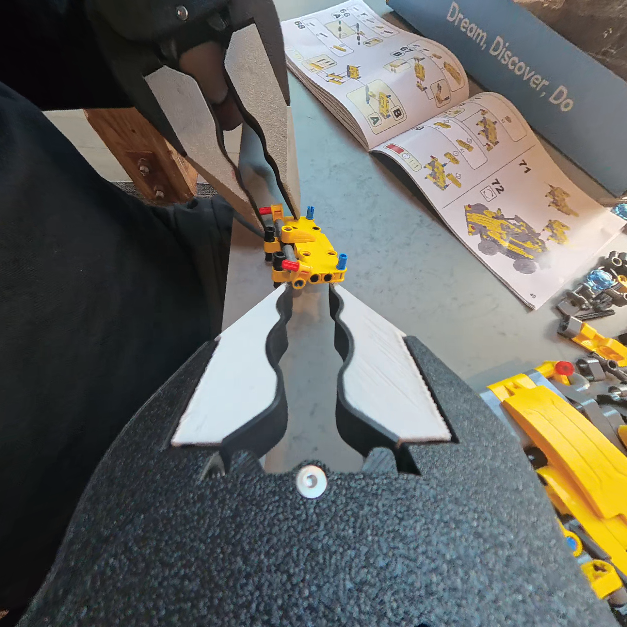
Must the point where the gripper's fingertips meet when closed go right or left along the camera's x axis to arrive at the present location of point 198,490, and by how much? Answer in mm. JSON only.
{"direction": "left", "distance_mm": 21}

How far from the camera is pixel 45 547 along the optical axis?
0.16m

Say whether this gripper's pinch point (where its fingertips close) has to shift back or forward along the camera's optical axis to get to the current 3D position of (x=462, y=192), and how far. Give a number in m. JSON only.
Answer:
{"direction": "forward", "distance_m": 0.060}

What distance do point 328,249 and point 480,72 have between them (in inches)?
10.58

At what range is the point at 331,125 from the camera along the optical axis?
9.41 inches

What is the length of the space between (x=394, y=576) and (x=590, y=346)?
0.23 metres

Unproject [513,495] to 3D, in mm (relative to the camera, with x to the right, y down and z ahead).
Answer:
(41, 37, 54)

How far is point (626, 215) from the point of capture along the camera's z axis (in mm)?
219

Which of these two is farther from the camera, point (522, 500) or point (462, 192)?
point (462, 192)

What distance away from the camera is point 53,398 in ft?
0.44

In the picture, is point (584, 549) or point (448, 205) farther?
point (448, 205)

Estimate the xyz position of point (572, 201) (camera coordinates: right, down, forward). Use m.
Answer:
(0.220, -0.095, 0.223)

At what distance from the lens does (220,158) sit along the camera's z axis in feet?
0.53

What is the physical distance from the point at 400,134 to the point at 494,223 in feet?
0.38

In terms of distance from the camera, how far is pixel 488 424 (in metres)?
0.07

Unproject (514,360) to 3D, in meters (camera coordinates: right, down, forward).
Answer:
(0.135, 0.031, 0.177)

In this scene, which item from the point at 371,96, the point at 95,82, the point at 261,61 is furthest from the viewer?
the point at 95,82

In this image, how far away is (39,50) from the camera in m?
0.23

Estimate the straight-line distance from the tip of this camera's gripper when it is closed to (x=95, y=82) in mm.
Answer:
321

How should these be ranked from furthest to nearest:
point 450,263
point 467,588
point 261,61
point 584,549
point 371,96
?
point 371,96
point 450,263
point 261,61
point 584,549
point 467,588

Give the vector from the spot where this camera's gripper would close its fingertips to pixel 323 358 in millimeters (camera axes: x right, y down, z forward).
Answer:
(7, 43, 17)

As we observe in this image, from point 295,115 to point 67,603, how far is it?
0.988 feet

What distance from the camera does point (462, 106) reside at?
0.23 meters

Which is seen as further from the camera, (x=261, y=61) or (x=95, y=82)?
(x=95, y=82)

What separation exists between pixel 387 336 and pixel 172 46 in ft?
0.62

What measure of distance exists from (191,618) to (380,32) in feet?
1.38

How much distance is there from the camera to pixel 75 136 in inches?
43.66
